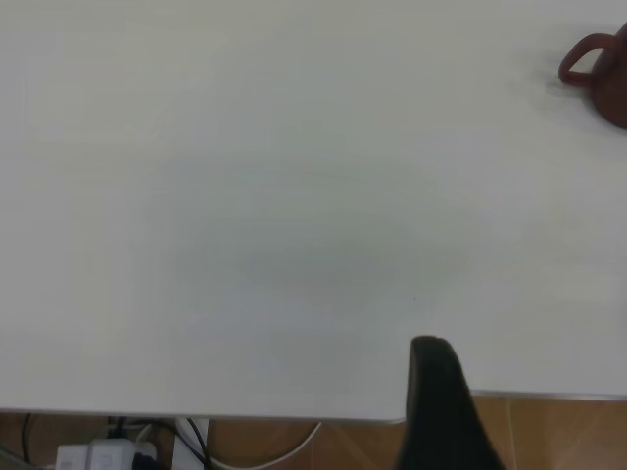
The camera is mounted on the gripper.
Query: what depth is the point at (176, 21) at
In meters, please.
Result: 0.613 m.
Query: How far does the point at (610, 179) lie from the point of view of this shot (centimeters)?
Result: 55.9 cm.
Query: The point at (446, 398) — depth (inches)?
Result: 3.9 in.
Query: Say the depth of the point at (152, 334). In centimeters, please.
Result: 47.8 cm.
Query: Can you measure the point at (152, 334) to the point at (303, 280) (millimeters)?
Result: 128 mm.
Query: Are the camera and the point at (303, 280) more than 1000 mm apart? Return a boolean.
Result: False
